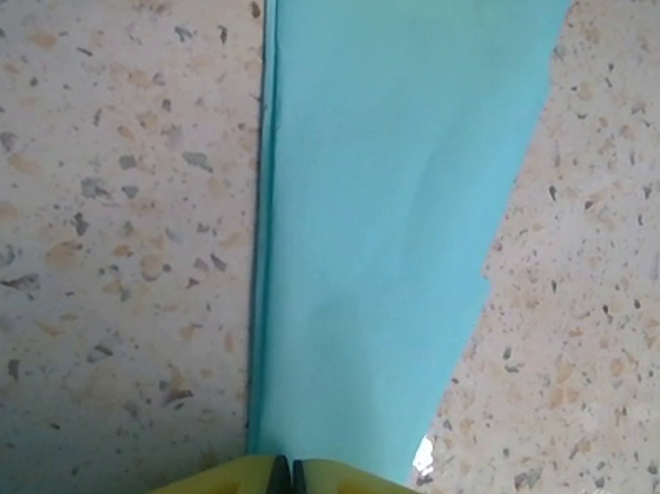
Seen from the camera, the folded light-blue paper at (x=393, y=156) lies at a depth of ten centimetres.
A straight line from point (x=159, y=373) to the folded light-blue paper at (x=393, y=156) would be five centimetres long.
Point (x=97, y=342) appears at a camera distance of eight centimetres.
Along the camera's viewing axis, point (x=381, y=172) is ten centimetres out.
